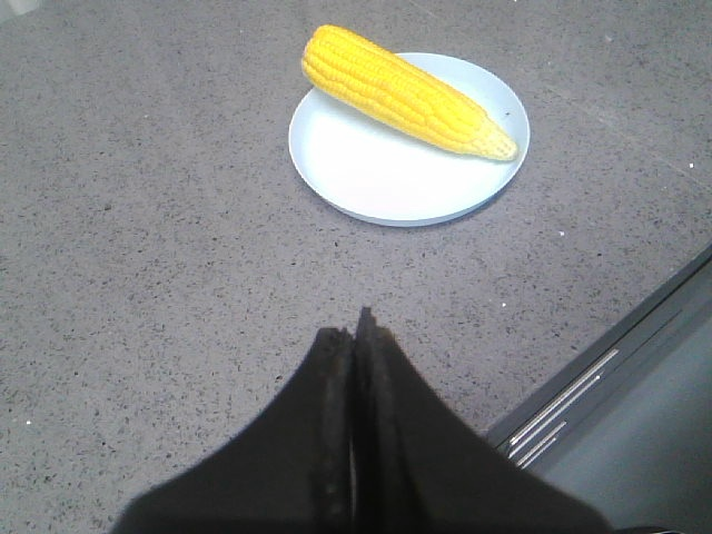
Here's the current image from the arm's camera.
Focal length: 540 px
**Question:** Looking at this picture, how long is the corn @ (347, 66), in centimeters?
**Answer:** Around 18.0 cm, longest side.

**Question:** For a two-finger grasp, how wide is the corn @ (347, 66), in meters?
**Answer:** Close to 0.046 m.

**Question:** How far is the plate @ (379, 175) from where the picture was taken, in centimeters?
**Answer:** The depth is 41.5 cm.

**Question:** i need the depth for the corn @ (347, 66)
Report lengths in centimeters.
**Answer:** It's about 41.3 cm away.

